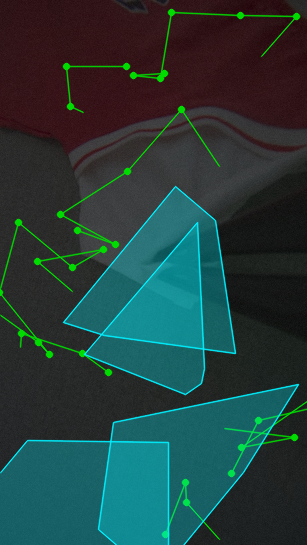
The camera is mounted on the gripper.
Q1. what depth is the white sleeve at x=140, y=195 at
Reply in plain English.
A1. Looks like 118 millimeters.

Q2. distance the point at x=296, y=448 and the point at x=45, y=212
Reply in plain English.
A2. Best guess: 194 millimeters.

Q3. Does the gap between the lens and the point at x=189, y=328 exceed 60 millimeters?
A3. yes

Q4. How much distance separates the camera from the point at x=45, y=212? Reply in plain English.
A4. That's 141 millimeters.

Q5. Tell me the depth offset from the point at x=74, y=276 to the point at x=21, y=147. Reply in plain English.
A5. Something like 28 millimeters.

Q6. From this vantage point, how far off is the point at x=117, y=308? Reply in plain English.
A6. Roughly 119 millimeters from the viewpoint.

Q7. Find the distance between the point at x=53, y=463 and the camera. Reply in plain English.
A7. Somewhere near 119 millimeters.

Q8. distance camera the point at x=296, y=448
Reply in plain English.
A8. Depth: 94 millimeters.

